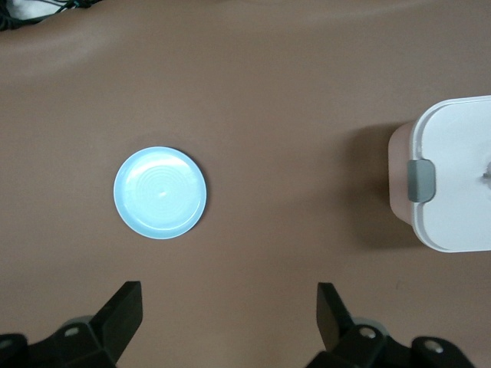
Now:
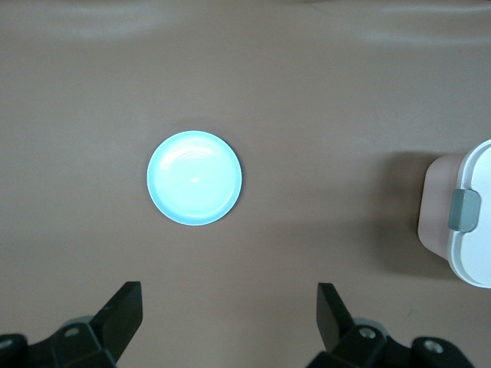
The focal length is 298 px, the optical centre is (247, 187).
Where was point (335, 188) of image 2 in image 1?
[300, 176]
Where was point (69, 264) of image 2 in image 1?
[61, 295]
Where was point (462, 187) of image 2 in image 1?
[414, 158]
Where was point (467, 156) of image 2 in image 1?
[414, 126]
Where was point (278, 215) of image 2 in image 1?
[249, 213]
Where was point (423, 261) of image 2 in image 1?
[401, 232]
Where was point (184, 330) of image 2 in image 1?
[182, 338]
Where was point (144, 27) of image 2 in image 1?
[82, 54]
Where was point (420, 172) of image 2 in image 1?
[383, 145]
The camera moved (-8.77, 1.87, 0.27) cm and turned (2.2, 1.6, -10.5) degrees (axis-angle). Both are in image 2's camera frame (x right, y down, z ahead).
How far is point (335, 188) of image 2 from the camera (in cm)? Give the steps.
Match in image 1: (300, 176)
Lens distortion: small
Without the rotation = (300, 176) rotated by (-2.2, -1.6, 10.5) degrees = (292, 196)
Shift in x = 292 − 335 = -43 px
Pixels from centre = 292 − 247 = 45 px
Depth = (focal length × move right − pixels from centre × move ahead) ÷ shift = (298 × (-8.77) − 45 × 0.27) ÷ (-43) = (-2613.46 − 12.15) ÷ (-43) = -2625.61 ÷ (-43) = 61.1 cm
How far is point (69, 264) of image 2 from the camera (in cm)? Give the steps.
Match in image 1: (61, 295)
Lens distortion: small
Without the rotation = (61, 295) rotated by (-2.2, -1.6, 10.5) degrees = (28, 272)
Shift in x = 28 − 69 = -41 px
Pixels from centre = 28 − 247 = -219 px
Depth = (focal length × move right − pixels from centre × move ahead) ÷ shift = (298 × (-8.77) − (-219) × 0.27) ÷ (-41) = (-2613.46 − (-59.13)) ÷ (-41) = -2554.33 ÷ (-41) = 62.3 cm
